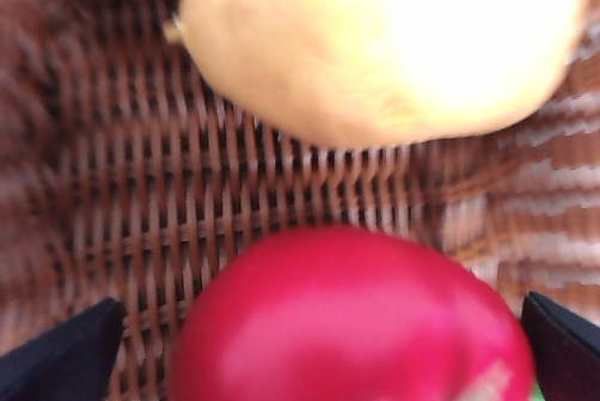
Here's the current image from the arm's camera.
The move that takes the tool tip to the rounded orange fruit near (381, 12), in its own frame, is 1.0cm right, 6.4cm up and 0.9cm forward.
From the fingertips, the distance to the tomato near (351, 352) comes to 2.9cm.
